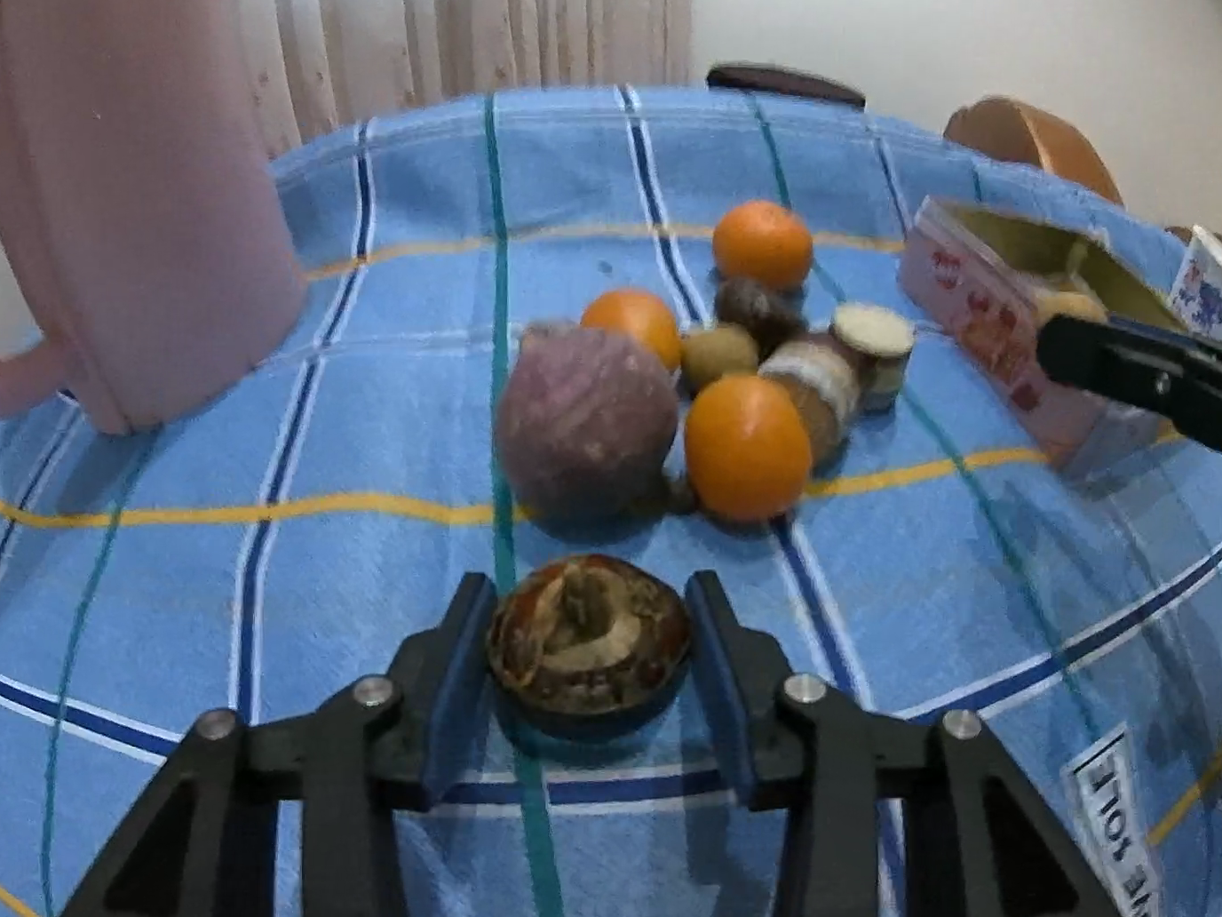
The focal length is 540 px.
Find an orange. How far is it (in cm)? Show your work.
Pixel: (745, 437)
Edges: (736, 375), (758, 519)
Size in pixels = √((758 - 736)² + (519 - 375)²) = 146 px
True size ≈ 3.9 cm
Distance from the camera = focal length × true size / size in pixels = 540 × 3.9 / 146 = 14.4 cm
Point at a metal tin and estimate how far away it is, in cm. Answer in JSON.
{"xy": [878, 337], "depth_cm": 16.9}
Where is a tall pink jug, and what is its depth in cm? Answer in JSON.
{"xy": [143, 265], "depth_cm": 14.4}
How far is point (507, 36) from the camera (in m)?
0.975
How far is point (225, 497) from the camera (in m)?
0.153
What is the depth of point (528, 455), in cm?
12.6
